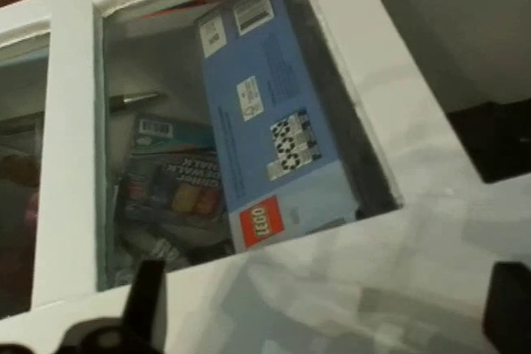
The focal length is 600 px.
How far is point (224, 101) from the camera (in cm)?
31.9
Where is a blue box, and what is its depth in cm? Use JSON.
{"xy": [282, 170], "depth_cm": 27.2}
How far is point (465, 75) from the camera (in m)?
0.443
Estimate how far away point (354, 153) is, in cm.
25.4
